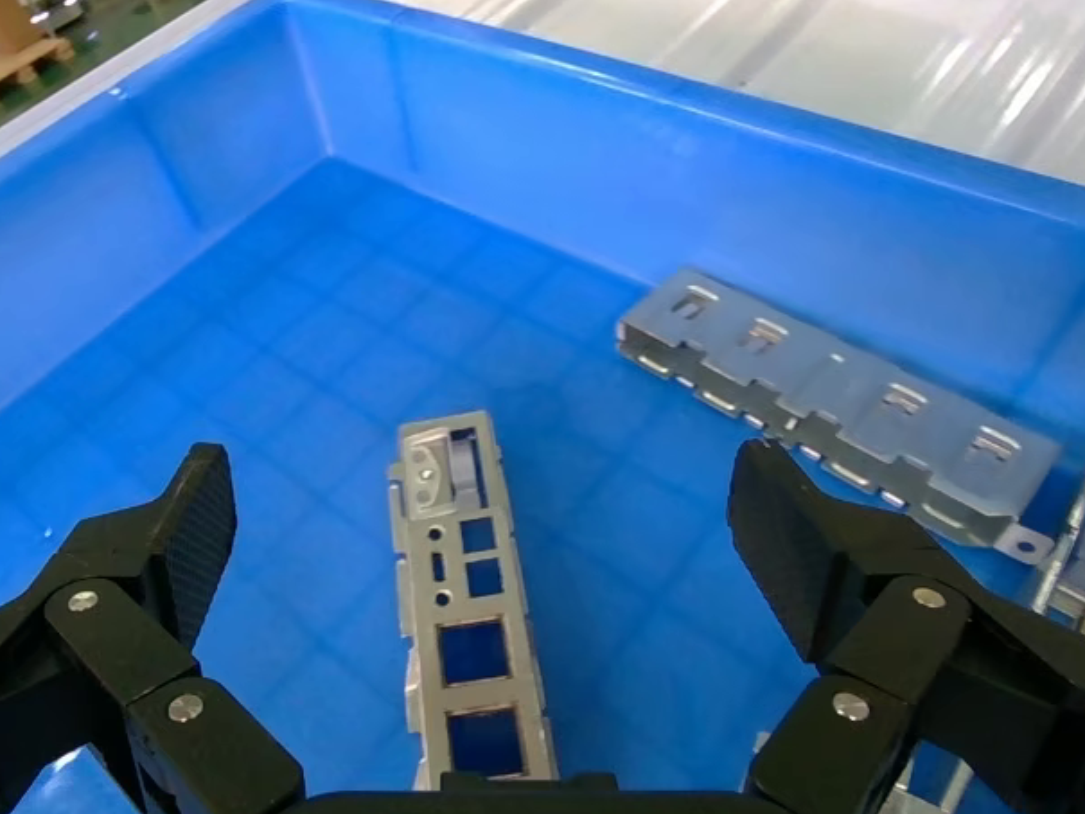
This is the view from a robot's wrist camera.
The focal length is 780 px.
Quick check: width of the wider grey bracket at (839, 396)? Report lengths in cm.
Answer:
About 3.5 cm
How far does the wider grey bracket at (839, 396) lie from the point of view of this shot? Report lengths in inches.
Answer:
About 8.4 in
